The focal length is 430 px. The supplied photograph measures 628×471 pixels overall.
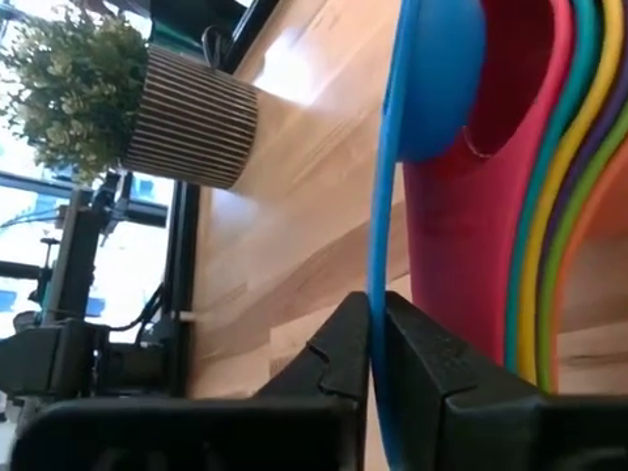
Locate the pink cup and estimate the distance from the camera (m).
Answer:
(499, 170), 0.099 m

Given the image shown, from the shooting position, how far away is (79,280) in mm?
892

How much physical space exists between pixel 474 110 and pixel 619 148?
0.114ft

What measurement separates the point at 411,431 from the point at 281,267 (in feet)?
0.932

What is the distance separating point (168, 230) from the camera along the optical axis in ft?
2.110

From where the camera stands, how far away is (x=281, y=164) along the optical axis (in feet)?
1.293

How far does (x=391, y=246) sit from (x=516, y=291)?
14.5 cm

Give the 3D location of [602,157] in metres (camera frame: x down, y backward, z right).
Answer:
(-0.018, -0.093, 0.066)

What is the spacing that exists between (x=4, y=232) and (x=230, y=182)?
3.383m

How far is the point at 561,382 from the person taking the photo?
0.487 ft

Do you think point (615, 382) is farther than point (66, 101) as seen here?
No

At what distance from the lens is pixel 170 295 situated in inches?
22.05

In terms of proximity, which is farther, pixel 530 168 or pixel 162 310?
pixel 162 310

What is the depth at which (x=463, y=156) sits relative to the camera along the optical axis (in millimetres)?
109

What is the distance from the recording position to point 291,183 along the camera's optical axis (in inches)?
14.49

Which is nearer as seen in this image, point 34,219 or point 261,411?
point 261,411

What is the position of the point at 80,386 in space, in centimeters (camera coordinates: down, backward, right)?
(15.9, -45.4, -24.5)

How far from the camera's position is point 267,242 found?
0.389m
